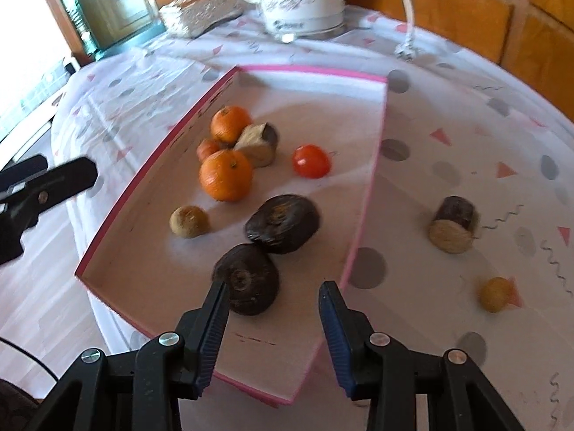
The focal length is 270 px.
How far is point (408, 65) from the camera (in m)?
0.265
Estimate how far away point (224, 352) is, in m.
0.156
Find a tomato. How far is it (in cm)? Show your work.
Position in the image: (311, 161)
Opposite edges: (292, 164), (330, 158)
Apparent size = √((330 - 292)² + (164 - 158)²) = 38 px
Real size ≈ 3.0 cm
Distance = focal length × real size / apparent size = 270 × 3.0 / 38 = 21.3 cm
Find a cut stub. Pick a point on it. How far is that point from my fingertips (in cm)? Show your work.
Where the fingertips would meet: pixel (275, 290), depth ≈ 12.9 cm
Cut stub: pixel (258, 144), depth ≈ 21.3 cm
Forward = object depth - fingertip depth = 21.3 - 12.9 = 8.4 cm
Right of the fingertips ≈ -1.4 cm
Down from the fingertips ≈ -9.4 cm
Straight-line distance = √(forward² + right² + down²) = √(8.4² + (-1.4)² + (-9.4)²) = 12.7 cm
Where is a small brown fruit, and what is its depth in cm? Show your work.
Position in the image: (189, 221)
Opposite edges: (185, 206), (193, 238)
Apparent size = √((193 - 185)² + (238 - 206)²) = 33 px
Real size ≈ 2.4 cm
Distance = focal length × real size / apparent size = 270 × 2.4 / 33 = 19.6 cm
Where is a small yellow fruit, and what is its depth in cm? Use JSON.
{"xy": [496, 294], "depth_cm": 13.3}
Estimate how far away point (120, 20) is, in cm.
283.5
